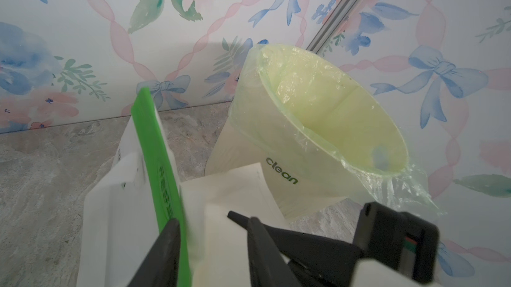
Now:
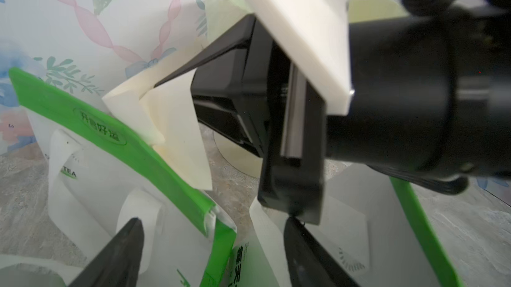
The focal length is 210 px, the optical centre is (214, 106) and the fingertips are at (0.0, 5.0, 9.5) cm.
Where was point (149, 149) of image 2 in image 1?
[185, 254]
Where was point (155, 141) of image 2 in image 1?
[200, 254]
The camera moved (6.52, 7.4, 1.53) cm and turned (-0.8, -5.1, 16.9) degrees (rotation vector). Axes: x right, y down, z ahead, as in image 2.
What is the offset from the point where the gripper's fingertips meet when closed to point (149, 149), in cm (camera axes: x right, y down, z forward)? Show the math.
In image 1: (185, 254)
Lens distortion: small
Without the rotation = (185, 254) rotated by (0.8, 5.1, -16.9) degrees = (247, 249)
Disparity in y = 249 − 149 = 100 px
Pixels from centre = 249 − 106 = 143 px
Depth = (focal length × move down − pixels from centre × move ahead) ÷ disparity = (210 × 7.4 − 143 × 1.53) ÷ 100 = (1554 − 218.79) ÷ 100 = 1335.21 ÷ 100 = 13.4 cm
Right of the camera ≈ -4.1 cm
Down from the camera ≈ 2.5 cm
Offset = (right, down, depth) − fingertips = (-4.1, 2.5, 13.4) − (0.0, 5.0, 9.5) = (-4.1, -2.5, 3.9) cm
Between the fingers? no
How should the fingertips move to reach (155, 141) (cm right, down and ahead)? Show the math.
In image 1: (200, 254)
Lens distortion: small
Without the rotation = (200, 254) rotated by (0.8, 5.1, -16.9) degrees = (262, 246)
Disparity in x = 262 − 155 = 107 px
Pixels from centre = 262 − 214 = 48 px
Depth = (focal length × move right − pixels from centre × move ahead) ÷ disparity = (210 × 6.52 − 48 × 1.53) ÷ 107 = (1369.2 − 73.44) ÷ 107 = 1295.76 ÷ 107 = 12.1 cm
Right of the camera = (x − centre x) × depth ÷ focal length = (155 − 214) × 12.1 ÷ 210 = -3.4 cm
Down from the camera = (y − centre y) × depth ÷ focal length = (141 − 106) × 12.1 ÷ 210 = 2.0 cm
Offset = (right, down, depth) − fingertips = (-3.4, 2.0, 12.1) − (0.0, 5.0, 9.5) = (-3.4, -3.0, 2.6) cm
Between the fingers? no
